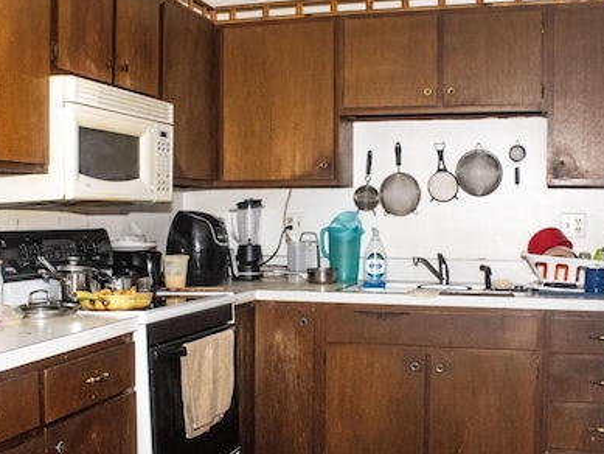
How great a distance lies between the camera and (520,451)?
3091 mm

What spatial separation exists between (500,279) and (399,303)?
28.5 inches

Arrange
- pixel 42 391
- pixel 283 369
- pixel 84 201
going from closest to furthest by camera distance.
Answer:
1. pixel 42 391
2. pixel 84 201
3. pixel 283 369

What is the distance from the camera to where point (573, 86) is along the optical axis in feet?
11.2

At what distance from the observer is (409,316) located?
319cm

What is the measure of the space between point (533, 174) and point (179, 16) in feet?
5.64

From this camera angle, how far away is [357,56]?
3617 mm

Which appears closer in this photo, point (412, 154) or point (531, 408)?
point (531, 408)

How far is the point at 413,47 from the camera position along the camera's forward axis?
11.7ft

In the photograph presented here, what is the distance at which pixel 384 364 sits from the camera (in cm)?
322

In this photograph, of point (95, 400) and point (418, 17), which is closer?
point (95, 400)

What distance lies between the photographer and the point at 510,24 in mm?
3463

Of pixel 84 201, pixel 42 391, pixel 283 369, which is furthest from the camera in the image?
pixel 283 369

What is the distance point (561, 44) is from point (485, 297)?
45.1 inches

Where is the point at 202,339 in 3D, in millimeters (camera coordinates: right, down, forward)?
(-346, 392, 2751)

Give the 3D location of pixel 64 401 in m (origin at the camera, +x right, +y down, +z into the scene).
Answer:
(-0.62, 0.46, 2.05)

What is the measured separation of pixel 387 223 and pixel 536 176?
713mm

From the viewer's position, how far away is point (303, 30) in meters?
3.68

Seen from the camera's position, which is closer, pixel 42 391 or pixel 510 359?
pixel 42 391

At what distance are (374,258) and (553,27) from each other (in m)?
1.25

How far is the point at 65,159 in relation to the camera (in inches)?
98.5

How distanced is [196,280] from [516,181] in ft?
5.01

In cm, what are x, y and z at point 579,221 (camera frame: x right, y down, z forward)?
(125, -2, 361)
